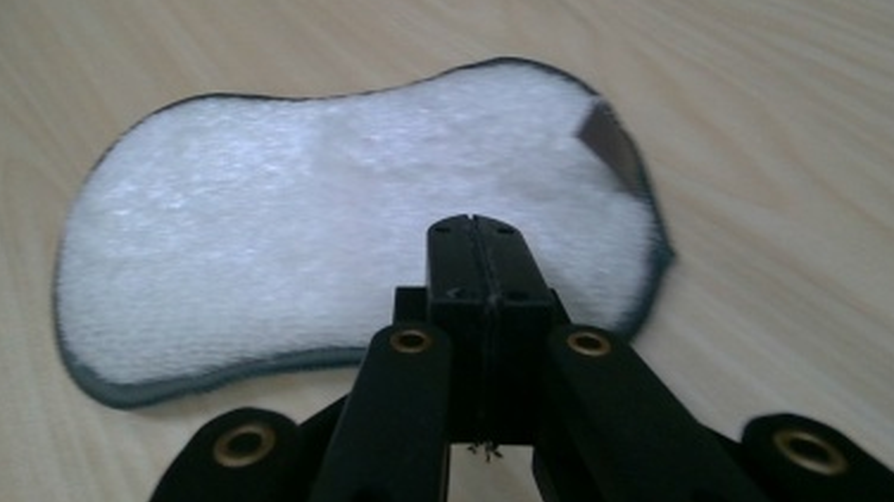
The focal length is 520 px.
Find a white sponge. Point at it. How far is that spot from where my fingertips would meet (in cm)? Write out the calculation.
Where the fingertips would meet: at (458, 248), depth ≈ 11.2 cm
White sponge: at (262, 201), depth ≈ 14.1 cm
Ahead = object depth − fingertip depth = 14.1 − 11.2 = 2.9 cm
Right of the fingertips ≈ -5.1 cm
Down from the fingertips ≈ -1.1 cm
Total distance = √(ahead² + right² + down²) = √(2.9² + (-5.1)² + (-1.1)²) = 6.0 cm
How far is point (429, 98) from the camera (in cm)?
15.7
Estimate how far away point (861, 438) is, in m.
0.12
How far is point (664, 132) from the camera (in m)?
0.16
